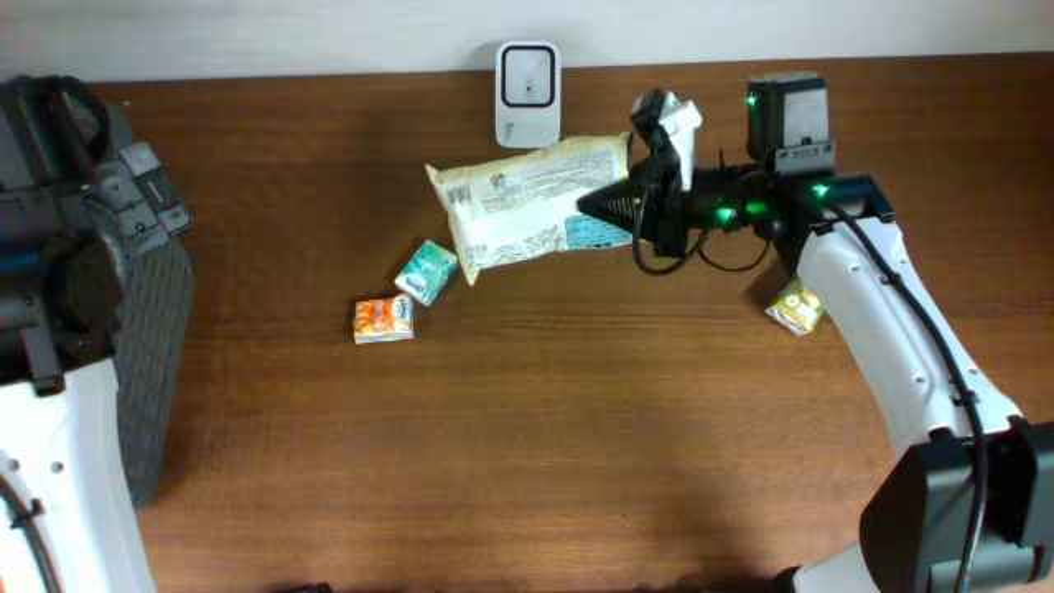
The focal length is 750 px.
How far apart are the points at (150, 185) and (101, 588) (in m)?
0.290
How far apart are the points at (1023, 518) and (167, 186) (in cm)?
60.8
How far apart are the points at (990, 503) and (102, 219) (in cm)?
56.7
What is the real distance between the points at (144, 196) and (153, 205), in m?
0.023
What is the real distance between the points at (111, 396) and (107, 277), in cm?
6.2
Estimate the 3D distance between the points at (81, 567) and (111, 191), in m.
0.261
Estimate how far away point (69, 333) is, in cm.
35.8
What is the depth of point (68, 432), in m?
0.352
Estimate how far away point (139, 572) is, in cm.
38.9
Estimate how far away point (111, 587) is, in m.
0.363
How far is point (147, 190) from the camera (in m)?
0.537
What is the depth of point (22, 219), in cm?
38.5
